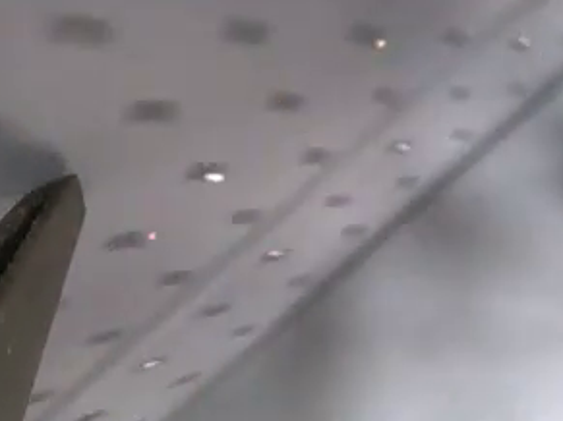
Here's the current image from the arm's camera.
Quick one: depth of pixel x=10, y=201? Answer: 0.120 metres
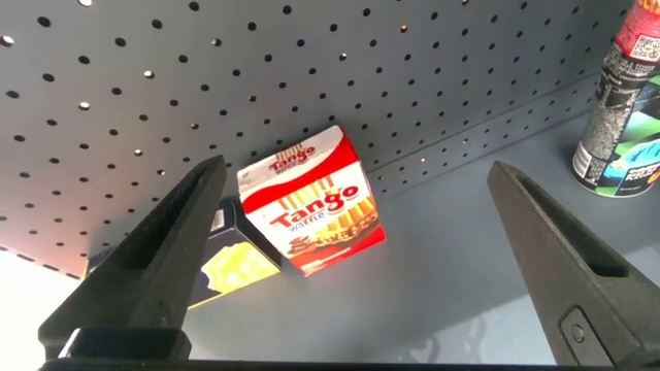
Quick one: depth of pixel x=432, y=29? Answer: 0.252 metres
